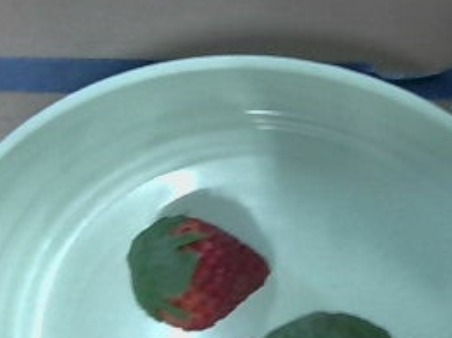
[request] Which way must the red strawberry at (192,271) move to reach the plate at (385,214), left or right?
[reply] right
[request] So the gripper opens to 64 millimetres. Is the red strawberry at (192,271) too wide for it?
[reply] Nope.
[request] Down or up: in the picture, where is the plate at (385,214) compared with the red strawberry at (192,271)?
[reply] up
